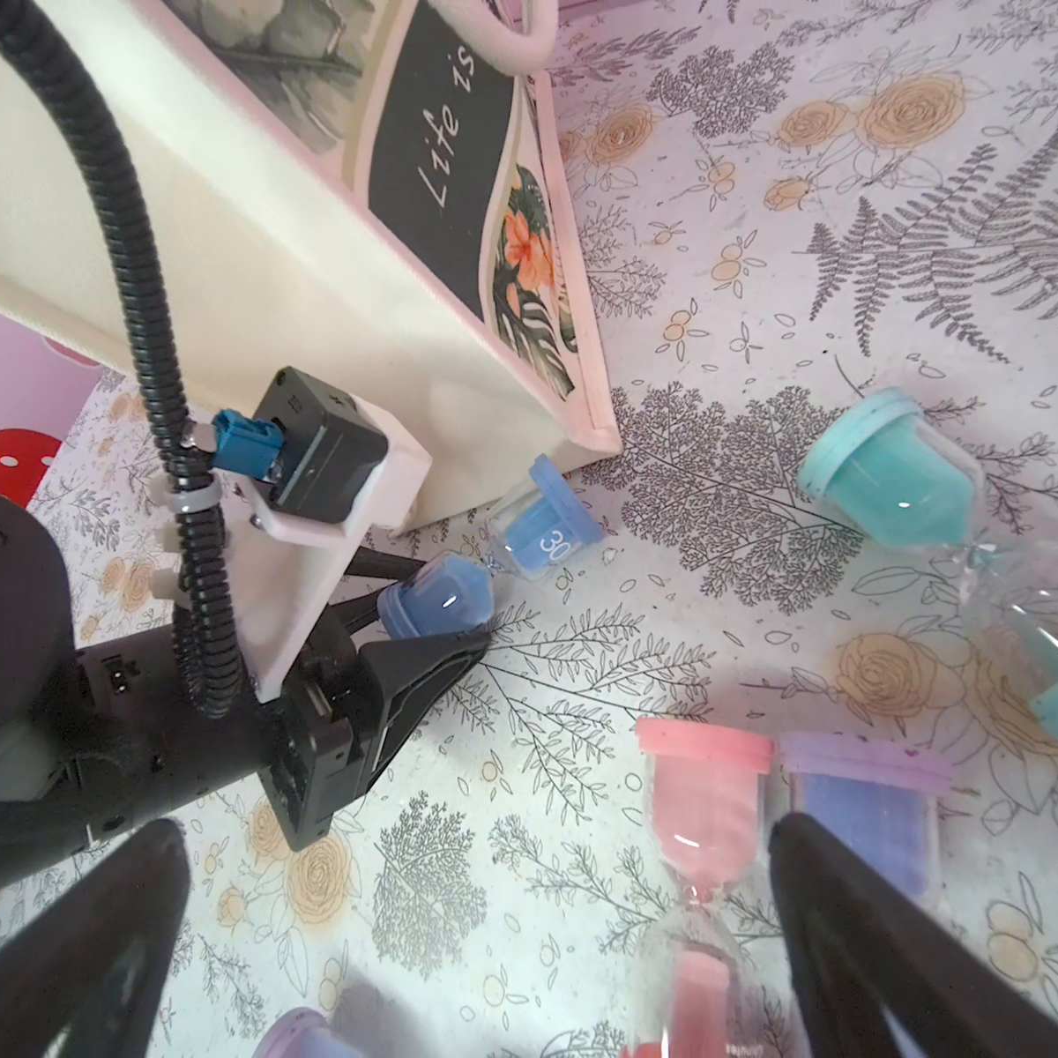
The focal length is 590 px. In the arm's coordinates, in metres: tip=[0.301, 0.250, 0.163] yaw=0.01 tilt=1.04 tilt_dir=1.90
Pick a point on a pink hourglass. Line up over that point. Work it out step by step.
Pink hourglass: at (703, 806)
Going straight down, the gripper lands at: (660, 861)
Gap right in the image ≈ 0.017 m
Gap up in the image ≈ 0.014 m
Image right, in the arm's axes = (cos(yaw), sin(yaw)) = (cos(0.01), sin(0.01)) = (1.000, 0.010)
Image up, in the arm's axes = (-sin(yaw), cos(yaw)) = (-0.010, 1.000)
Move = gap right × image right + gap up × image up = 0.017 × (1.000, 0.010) + 0.014 × (-0.010, 1.000) = (0.017, 0.014) m
New position = tip + move = (0.301, 0.250) + (0.017, 0.014) = (0.318, 0.264) m
Distance to move = √(0.017² + 0.014²) = 0.022 m
Already lined up (within 0.02 m)? 0.022 ≥ 0.02, so no
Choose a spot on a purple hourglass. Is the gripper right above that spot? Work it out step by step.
Purple hourglass: at (864, 806)
Going straight down, the gripper lands at: (660, 861)
Gap right in the image ≈ 0.060 m
Gap up in the image ≈ 0.012 m
Image right, in the arm's axes = (cos(yaw), sin(yaw)) = (cos(0.01), sin(0.01)) = (1.000, 0.010)
Image up, in the arm's axes = (-sin(yaw), cos(yaw)) = (-0.010, 1.000)
Move = gap right × image right + gap up × image up = 0.060 × (1.000, 0.010) + 0.012 × (-0.010, 1.000) = (0.060, 0.013) m
New position = tip + move = (0.301, 0.250) + (0.060, 0.013) = (0.361, 0.263) m
Distance to move = √(0.060² + 0.013²) = 0.061 m
Lined up (within 0.02 m)? 0.061 ≥ 0.02, so no
